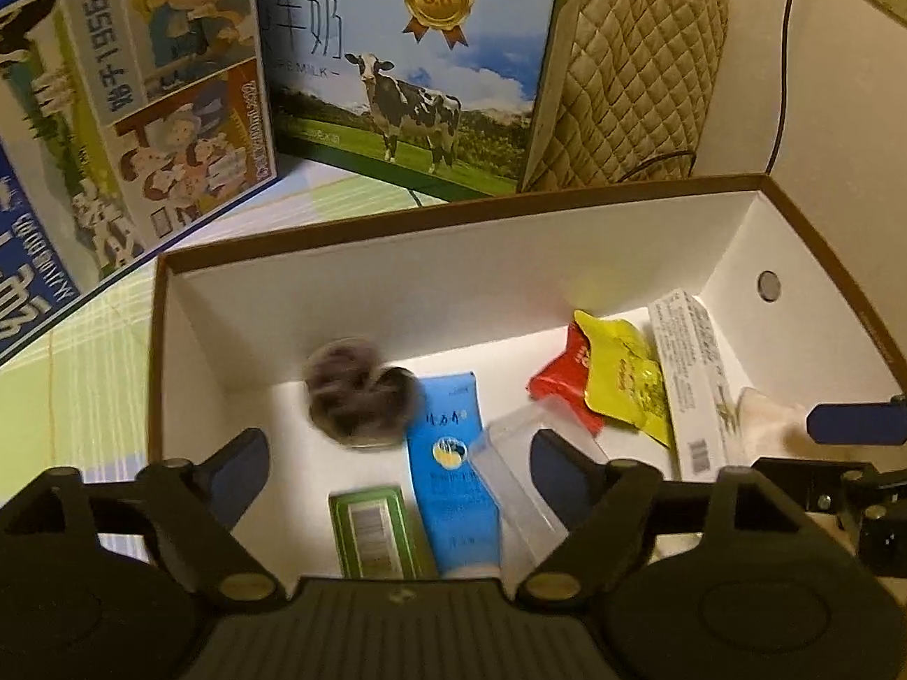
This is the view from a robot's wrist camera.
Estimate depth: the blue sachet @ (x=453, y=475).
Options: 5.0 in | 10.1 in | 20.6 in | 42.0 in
10.1 in
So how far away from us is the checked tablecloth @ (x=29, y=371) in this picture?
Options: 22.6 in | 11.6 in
11.6 in
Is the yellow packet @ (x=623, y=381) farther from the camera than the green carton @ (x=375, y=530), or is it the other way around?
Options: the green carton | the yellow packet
the yellow packet
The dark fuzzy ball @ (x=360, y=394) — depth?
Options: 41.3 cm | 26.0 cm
26.0 cm
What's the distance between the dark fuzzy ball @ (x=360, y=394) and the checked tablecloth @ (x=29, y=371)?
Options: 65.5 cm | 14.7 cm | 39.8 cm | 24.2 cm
24.2 cm
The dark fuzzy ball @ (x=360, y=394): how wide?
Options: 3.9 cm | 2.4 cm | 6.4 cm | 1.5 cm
6.4 cm
